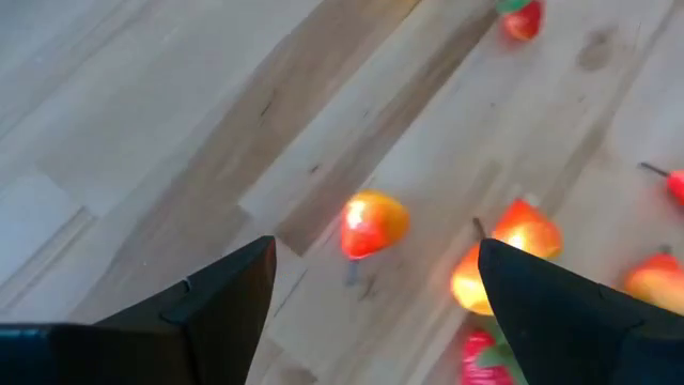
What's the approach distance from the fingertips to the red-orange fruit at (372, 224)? Roughly 49 mm.
